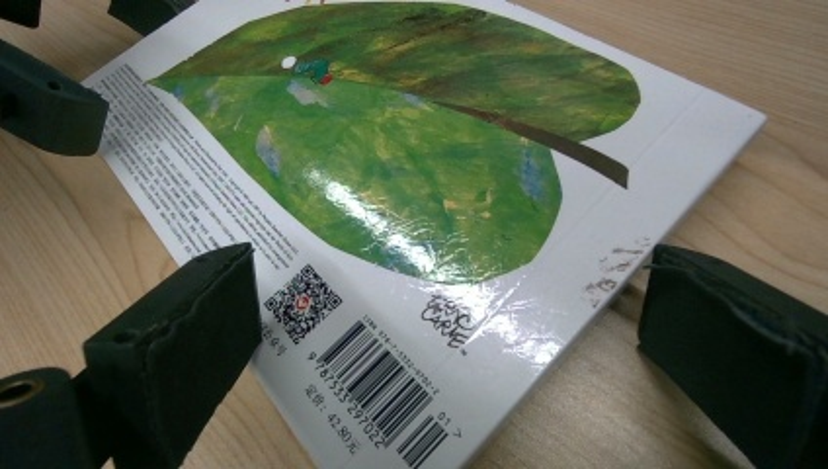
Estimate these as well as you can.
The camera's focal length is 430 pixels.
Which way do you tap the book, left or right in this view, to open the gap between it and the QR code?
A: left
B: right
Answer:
B
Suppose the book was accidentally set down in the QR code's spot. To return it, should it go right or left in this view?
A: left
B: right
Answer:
B
